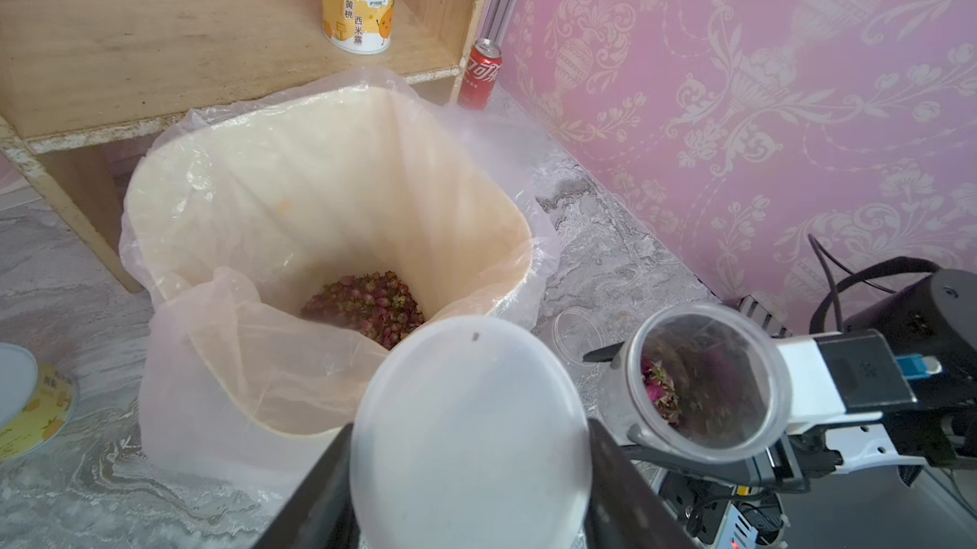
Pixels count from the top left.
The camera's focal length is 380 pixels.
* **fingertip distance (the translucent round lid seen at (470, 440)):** 0.015 m
